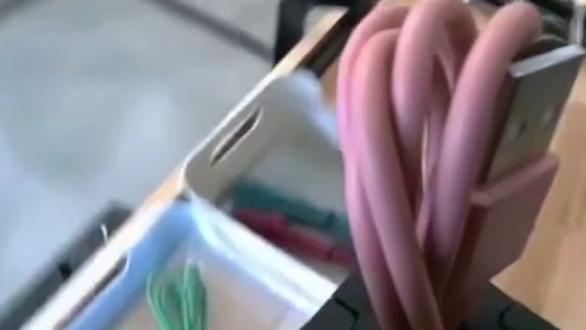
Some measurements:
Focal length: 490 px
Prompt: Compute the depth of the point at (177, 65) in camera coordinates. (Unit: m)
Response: 1.68 m

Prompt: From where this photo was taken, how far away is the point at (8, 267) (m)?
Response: 1.24 m

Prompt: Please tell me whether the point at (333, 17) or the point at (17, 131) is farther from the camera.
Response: the point at (17, 131)

